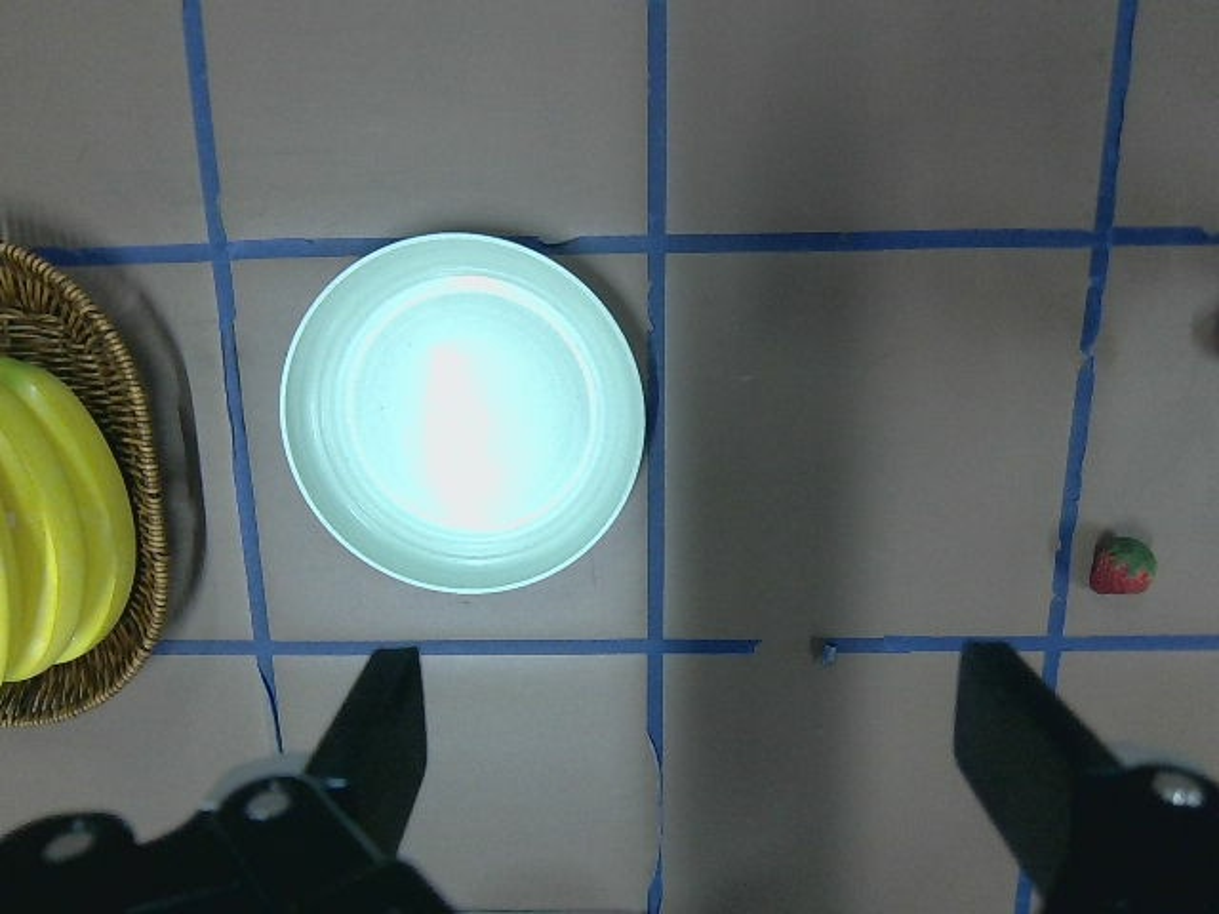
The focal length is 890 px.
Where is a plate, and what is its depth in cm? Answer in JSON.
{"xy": [463, 395], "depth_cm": 49.1}
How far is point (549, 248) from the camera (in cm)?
47.7
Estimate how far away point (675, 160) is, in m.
0.466
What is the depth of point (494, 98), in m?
0.459
